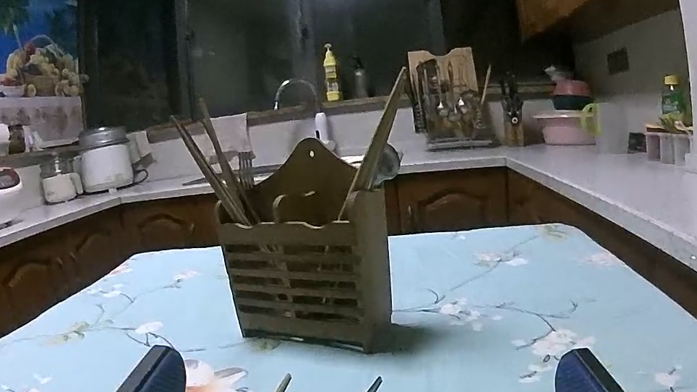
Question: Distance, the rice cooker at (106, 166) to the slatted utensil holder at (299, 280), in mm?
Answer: It's about 1803 mm.

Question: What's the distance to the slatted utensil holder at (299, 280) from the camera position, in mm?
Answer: Approximately 387 mm.

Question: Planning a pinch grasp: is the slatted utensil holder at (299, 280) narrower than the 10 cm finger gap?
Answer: no

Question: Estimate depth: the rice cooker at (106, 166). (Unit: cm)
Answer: About 176.7 cm from the camera.

